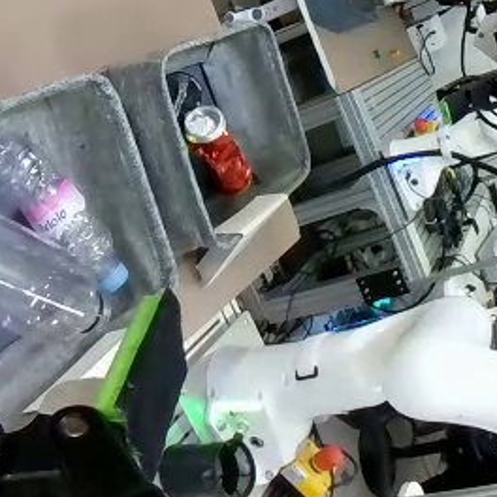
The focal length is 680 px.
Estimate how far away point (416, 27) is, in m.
2.601
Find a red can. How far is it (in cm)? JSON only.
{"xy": [208, 138], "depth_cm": 78.3}
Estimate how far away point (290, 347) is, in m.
0.942
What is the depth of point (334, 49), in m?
1.927
